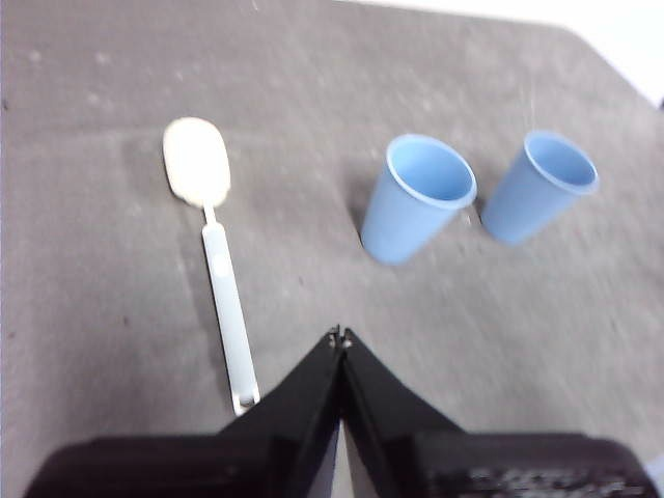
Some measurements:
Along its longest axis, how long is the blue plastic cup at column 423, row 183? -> 11.6 centimeters
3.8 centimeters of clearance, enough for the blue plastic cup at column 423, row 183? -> No
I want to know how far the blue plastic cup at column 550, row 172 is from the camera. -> 48.3 centimeters
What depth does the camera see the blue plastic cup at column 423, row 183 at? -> 45.3 centimeters
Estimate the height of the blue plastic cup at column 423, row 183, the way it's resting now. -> 10.6 centimeters
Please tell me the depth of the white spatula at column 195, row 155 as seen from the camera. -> 41.6 centimeters
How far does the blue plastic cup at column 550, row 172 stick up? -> 11.6 centimeters
